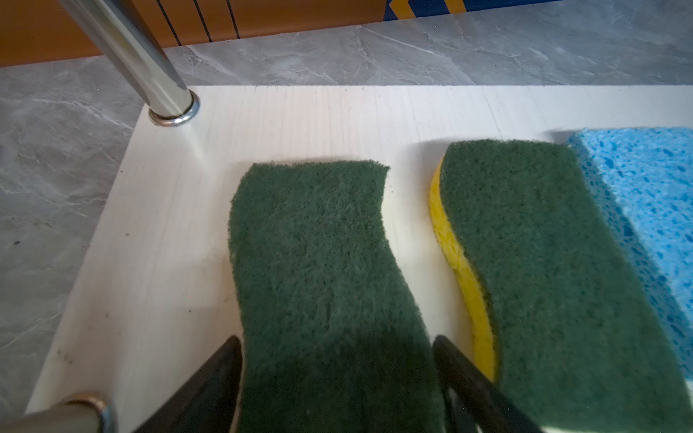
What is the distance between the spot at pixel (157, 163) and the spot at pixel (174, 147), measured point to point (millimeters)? 13
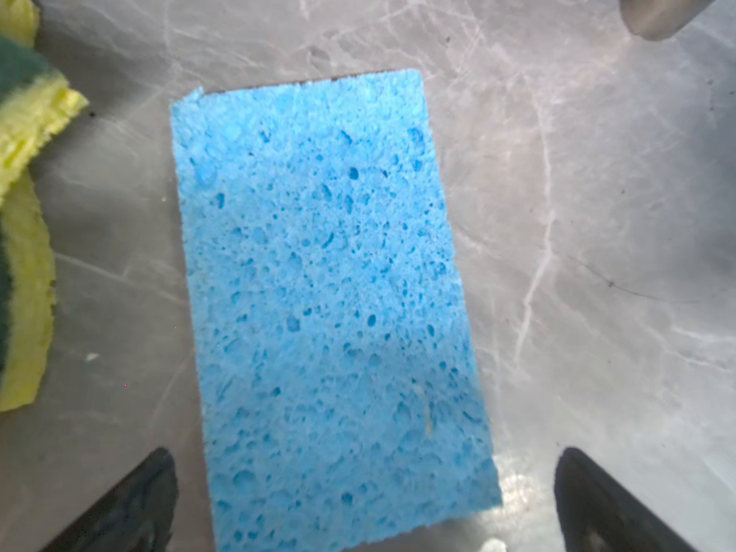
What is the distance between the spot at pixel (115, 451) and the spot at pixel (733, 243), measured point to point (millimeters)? 213
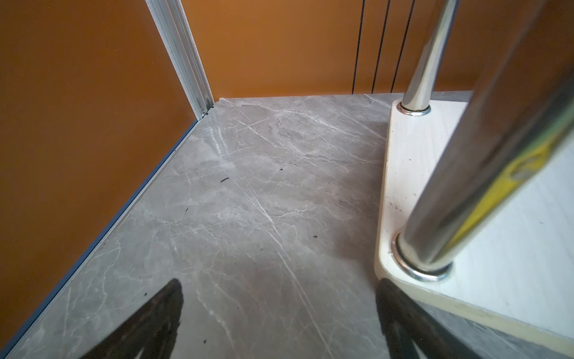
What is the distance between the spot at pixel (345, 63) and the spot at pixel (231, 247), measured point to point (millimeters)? 368
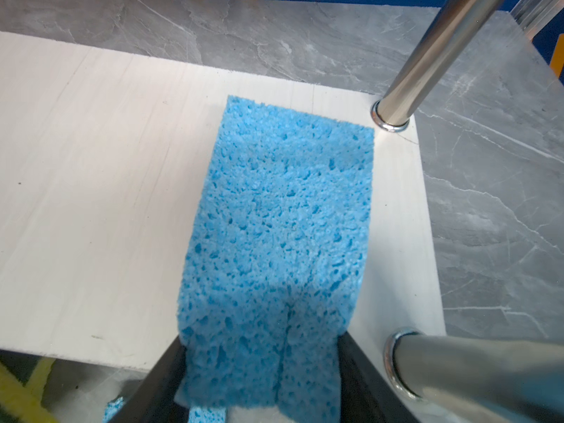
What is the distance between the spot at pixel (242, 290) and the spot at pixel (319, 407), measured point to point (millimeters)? 43
